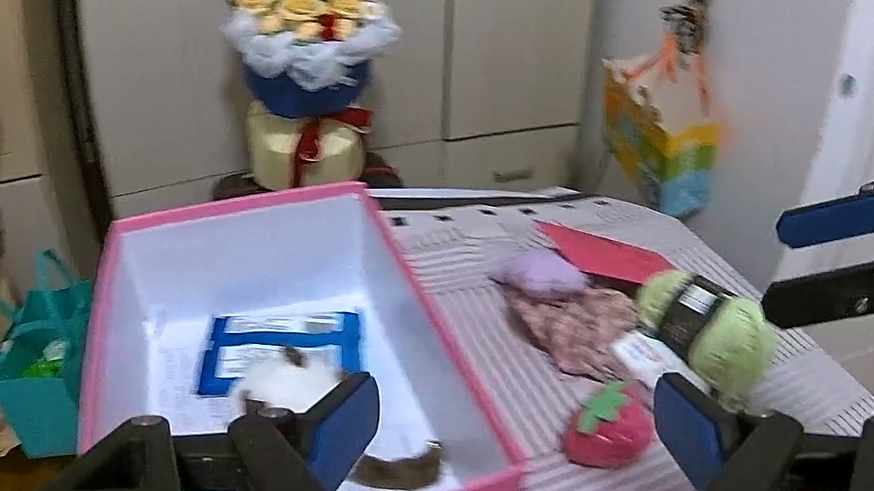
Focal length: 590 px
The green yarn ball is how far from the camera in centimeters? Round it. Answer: 42
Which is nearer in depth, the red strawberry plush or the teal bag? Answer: red strawberry plush
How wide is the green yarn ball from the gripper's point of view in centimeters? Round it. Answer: 7
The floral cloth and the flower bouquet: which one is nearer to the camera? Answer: floral cloth
